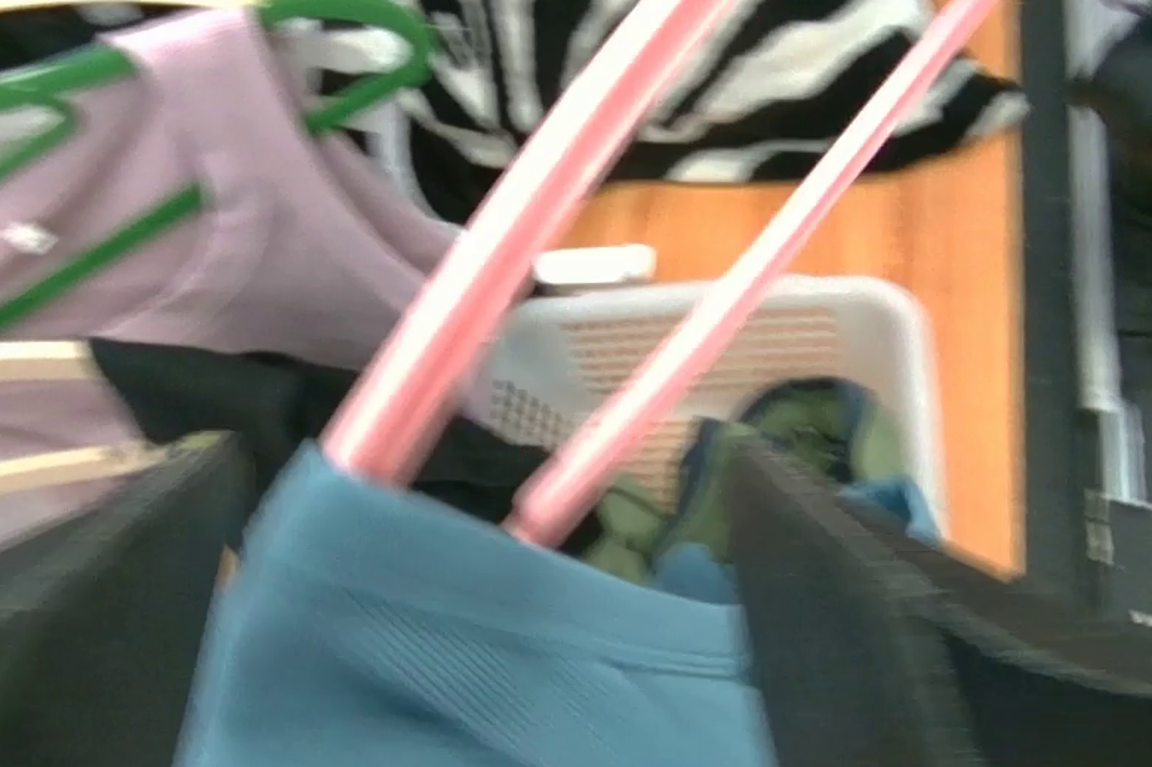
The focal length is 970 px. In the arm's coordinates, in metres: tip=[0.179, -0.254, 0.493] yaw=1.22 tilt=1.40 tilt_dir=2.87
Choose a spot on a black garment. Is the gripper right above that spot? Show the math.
Black garment: at (193, 390)
Going straight down, the gripper lands at: (841, 764)
Offset right in the image ≈ -0.178 m
Offset up in the image ≈ 0.105 m
Image right, in the arm's axes = (cos(yaw), sin(yaw)) = (cos(1.22), sin(1.22)) = (0.344, 0.939)
Image up, in the arm's axes = (-sin(yaw), cos(yaw)) = (-0.939, 0.344)
Move = offset right × image right + offset up × image up = -0.178 × (0.344, 0.939) + 0.105 × (-0.939, 0.344) = (-0.160, -0.131) m
Goal = tip + move = (0.179, -0.254) + (-0.160, -0.131) = (0.019, -0.385) m
Length of the move = √((-0.160)² + (-0.131)²) = 0.207 m
Lined up (within 0.02 m)? 0.207 ≥ 0.02, so no
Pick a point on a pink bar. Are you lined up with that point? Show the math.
Pink bar: at (396, 407)
Going straight down, the gripper lands at: (841, 764)
Offset right in the image ≈ -0.015 m
Offset up in the image ≈ 0.012 m
Image right, in the arm's axes = (cos(yaw), sin(yaw)) = (cos(1.22), sin(1.22)) = (0.344, 0.939)
Image up, in the arm's axes = (-sin(yaw), cos(yaw)) = (-0.939, 0.344)
Move = offset right × image right + offset up × image up = -0.015 × (0.344, 0.939) + 0.012 × (-0.939, 0.344) = (-0.016, -0.010) m
Goal = tip + move = (0.179, -0.254) + (-0.016, -0.010) = (0.163, -0.264) m
Length of the move = √((-0.016)² + (-0.010)²) = 0.019 m
Lined up (within 0.02 m)? 0.019 < 0.02, so yes
